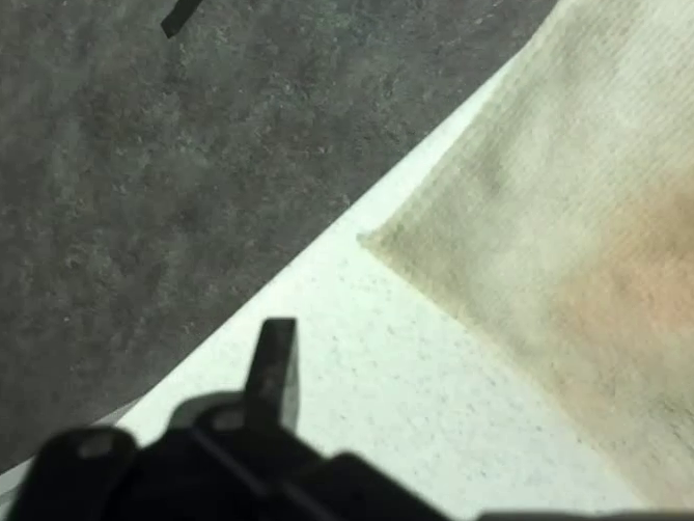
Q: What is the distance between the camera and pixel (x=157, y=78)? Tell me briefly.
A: Its depth is about 5.6 feet.
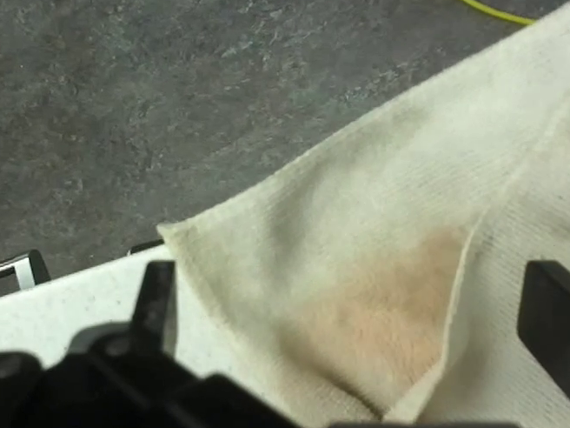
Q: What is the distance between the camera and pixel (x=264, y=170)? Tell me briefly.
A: Its depth is about 4.2 feet.
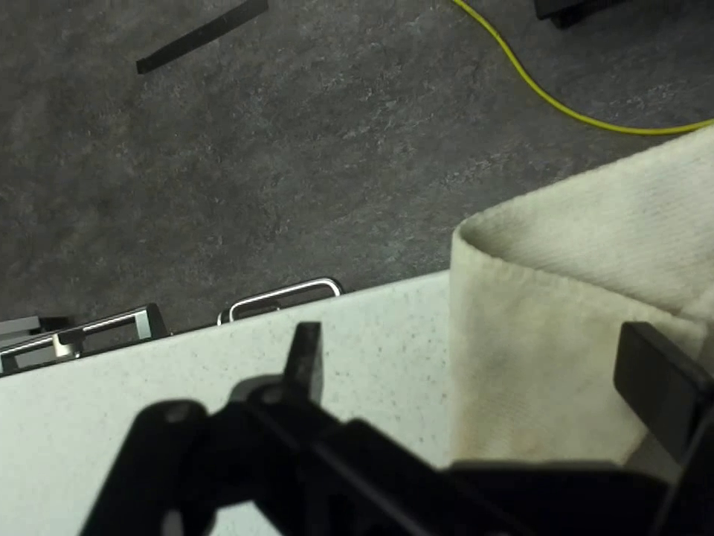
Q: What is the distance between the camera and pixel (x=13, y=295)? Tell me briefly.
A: Its depth is about 6.5 feet.
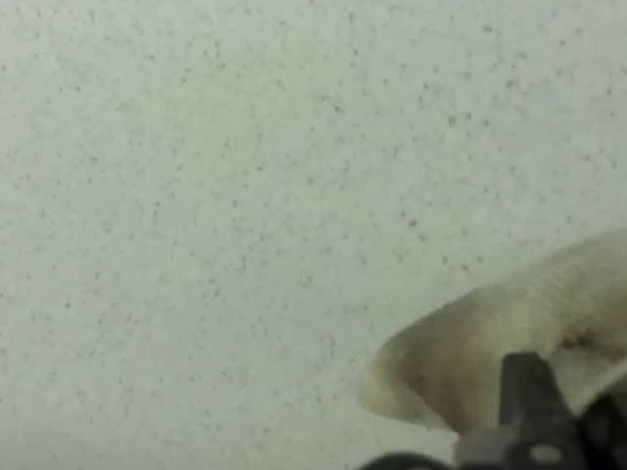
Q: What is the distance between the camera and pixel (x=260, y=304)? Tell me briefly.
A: Its depth is about 1.1 feet.
